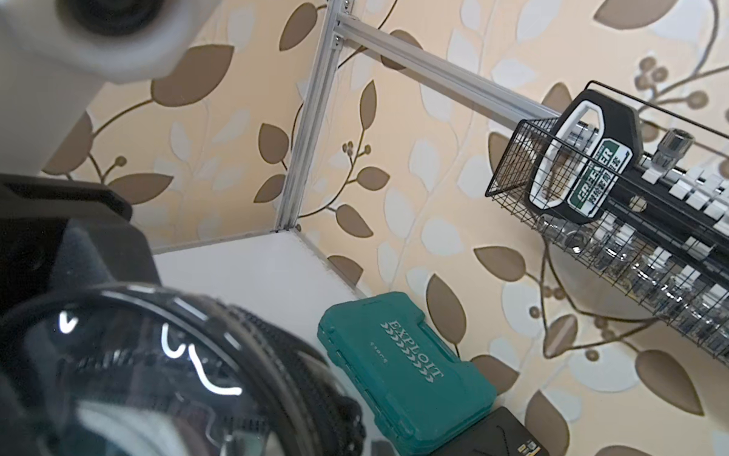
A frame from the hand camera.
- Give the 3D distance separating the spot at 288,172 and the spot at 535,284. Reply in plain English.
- From the spot at 288,172 to the spot at 535,284 it is 0.556 meters.
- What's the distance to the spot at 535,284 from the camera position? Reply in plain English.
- The camera is separated from the spot at 535,284 by 0.604 meters.
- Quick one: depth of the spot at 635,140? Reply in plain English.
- Seen from the camera, the spot at 635,140 lies at a depth of 0.380 meters.
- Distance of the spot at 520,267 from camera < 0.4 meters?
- No
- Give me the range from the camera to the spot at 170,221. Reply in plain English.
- Seen from the camera, the spot at 170,221 lies at a depth of 0.766 meters.
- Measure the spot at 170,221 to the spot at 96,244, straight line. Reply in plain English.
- distance from the spot at 170,221 to the spot at 96,244 is roughly 0.718 meters
